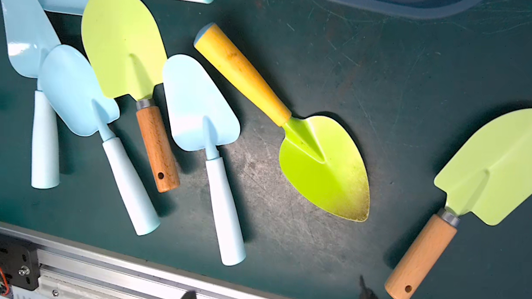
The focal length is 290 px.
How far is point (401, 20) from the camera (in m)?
0.238
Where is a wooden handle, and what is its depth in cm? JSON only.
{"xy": [433, 239], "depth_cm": 26.3}
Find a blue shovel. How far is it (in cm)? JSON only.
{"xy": [84, 109], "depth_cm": 31.3}
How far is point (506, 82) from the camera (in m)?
0.235
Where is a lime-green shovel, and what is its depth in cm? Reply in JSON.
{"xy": [503, 163], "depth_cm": 24.9}
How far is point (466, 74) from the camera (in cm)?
23.9
